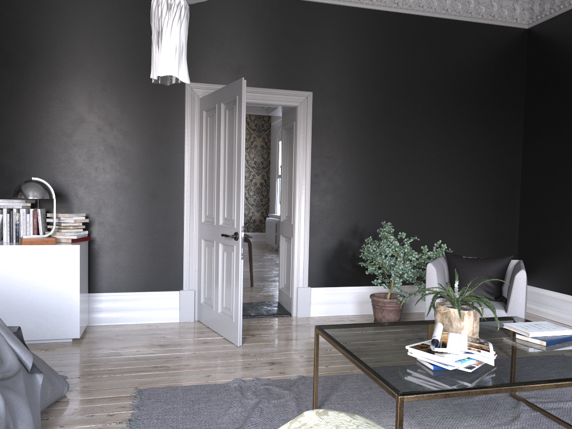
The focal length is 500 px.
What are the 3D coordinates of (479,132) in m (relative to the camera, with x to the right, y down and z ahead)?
(2.38, -1.14, 6.10)

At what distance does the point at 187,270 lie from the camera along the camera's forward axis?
208 inches

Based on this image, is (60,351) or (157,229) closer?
(60,351)

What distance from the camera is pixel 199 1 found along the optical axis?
7.83 feet

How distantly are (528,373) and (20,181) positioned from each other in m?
4.66

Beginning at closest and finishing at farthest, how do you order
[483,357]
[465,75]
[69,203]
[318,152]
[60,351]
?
1. [483,357]
2. [60,351]
3. [69,203]
4. [318,152]
5. [465,75]

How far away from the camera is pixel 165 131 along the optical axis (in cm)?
517

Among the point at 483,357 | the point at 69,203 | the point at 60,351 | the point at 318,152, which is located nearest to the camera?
the point at 483,357

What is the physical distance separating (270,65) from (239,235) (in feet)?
6.97

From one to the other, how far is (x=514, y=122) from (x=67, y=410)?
19.1 ft

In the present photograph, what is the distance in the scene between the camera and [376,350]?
2532mm

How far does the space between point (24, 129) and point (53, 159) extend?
381mm

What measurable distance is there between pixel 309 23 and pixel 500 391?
14.9 ft

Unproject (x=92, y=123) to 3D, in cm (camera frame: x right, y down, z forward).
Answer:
(-195, -101, 499)

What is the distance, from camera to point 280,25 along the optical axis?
17.7 ft

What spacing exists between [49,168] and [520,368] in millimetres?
4477

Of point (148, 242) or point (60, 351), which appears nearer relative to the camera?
point (60, 351)

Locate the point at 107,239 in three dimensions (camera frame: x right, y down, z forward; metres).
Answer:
(-1.83, 0.16, 5.08)

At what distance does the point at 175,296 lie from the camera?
5265 millimetres

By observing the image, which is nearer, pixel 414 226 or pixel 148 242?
pixel 148 242

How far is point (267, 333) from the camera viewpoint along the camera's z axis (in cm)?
489

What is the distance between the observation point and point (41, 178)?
193 inches

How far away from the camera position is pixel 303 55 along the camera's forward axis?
550 cm
